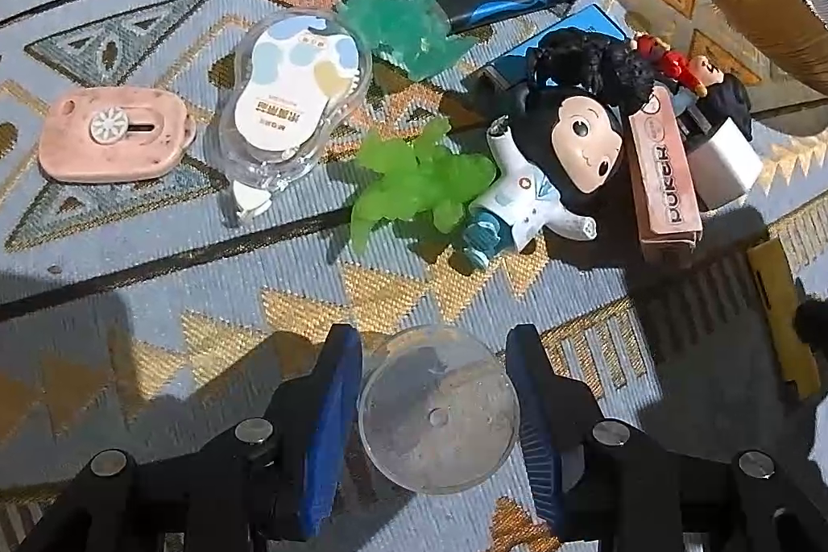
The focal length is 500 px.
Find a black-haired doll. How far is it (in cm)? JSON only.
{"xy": [565, 155], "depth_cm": 14.9}
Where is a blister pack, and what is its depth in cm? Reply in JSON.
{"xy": [291, 99], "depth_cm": 15.2}
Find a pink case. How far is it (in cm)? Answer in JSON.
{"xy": [113, 134], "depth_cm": 13.8}
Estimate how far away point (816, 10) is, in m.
0.322
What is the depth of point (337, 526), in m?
0.125
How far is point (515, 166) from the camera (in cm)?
15.3
